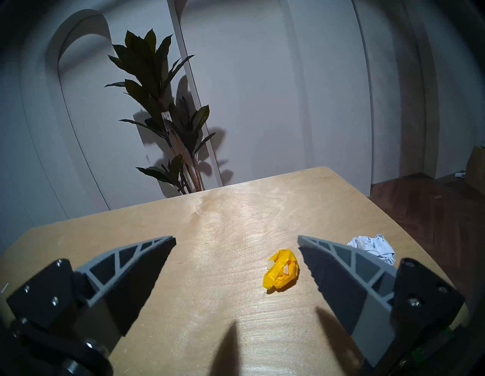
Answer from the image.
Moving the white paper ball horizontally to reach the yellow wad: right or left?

Left

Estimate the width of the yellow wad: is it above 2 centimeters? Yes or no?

Yes

